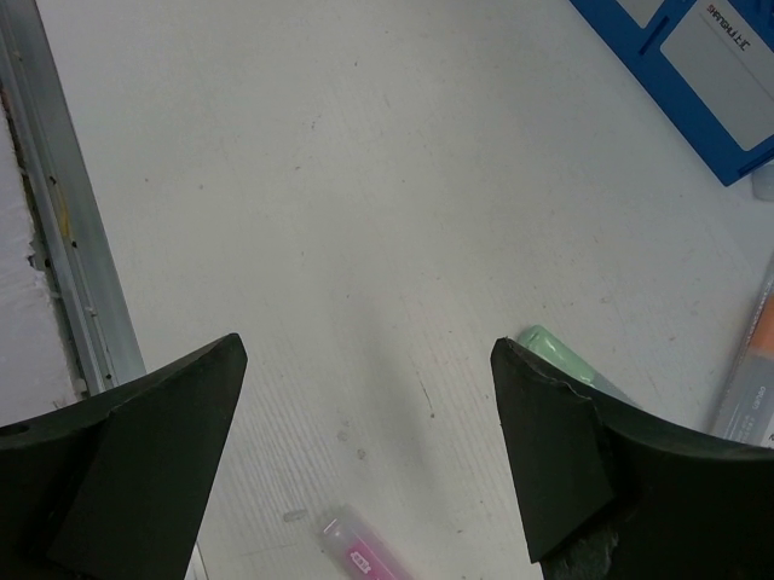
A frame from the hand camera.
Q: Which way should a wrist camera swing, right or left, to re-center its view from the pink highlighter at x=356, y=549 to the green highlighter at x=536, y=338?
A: right
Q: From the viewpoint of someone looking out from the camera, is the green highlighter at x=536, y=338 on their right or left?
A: right
